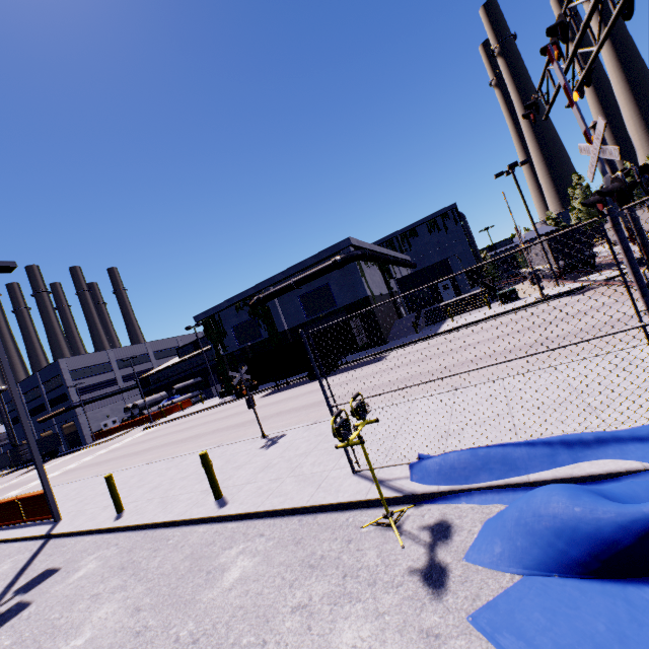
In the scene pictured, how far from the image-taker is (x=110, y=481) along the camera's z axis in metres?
9.84

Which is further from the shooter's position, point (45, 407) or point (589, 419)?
point (45, 407)

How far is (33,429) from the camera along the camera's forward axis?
61406mm

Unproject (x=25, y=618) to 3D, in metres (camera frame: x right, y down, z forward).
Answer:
(-5.61, 5.52, 6.10)

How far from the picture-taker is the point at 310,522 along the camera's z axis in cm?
568

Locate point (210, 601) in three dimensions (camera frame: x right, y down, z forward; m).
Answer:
(-1.63, 3.96, 4.63)

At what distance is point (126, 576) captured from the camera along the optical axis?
6.23 metres

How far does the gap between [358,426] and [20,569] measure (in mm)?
10560

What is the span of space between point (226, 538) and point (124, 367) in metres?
68.8

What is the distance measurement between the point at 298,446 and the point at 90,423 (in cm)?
6208

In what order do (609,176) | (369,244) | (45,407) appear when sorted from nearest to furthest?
(609,176) → (369,244) → (45,407)

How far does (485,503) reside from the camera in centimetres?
448

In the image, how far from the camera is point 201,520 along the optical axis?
7.29 m

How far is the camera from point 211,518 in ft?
23.4

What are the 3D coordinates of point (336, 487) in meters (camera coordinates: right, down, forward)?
(0.23, 3.16, 6.30)

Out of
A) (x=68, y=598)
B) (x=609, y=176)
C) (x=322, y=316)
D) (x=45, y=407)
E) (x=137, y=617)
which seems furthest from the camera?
(x=45, y=407)

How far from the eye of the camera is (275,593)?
14.2ft

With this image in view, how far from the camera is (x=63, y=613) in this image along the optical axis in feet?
19.0

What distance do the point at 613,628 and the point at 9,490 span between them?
43.8 meters

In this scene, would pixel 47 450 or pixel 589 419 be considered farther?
pixel 47 450

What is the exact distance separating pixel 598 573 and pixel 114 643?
606 centimetres

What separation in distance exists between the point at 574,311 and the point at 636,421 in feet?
42.6

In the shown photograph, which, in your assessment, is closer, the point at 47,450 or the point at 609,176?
the point at 609,176
